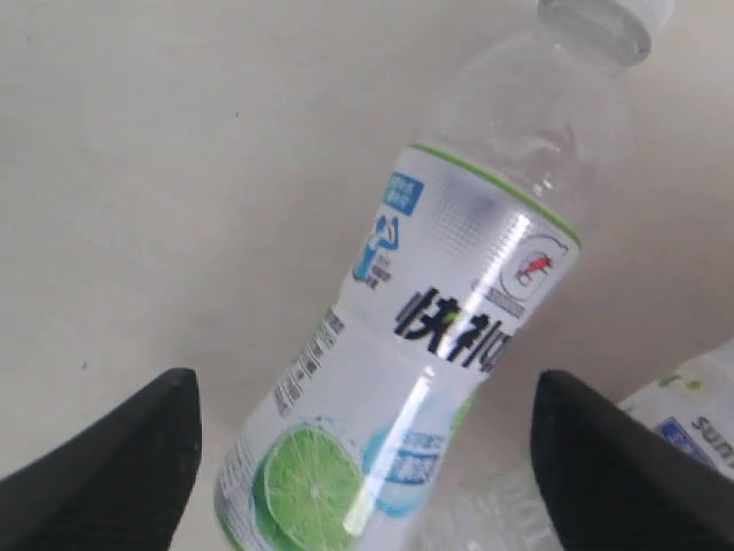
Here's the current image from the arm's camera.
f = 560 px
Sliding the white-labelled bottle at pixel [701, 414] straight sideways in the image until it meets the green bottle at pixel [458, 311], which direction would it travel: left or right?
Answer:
left
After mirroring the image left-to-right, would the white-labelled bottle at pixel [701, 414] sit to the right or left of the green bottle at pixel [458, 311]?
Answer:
left
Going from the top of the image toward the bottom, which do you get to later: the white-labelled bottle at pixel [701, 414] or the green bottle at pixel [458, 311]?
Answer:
the white-labelled bottle
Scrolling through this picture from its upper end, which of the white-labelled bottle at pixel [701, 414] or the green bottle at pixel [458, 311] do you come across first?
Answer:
the green bottle
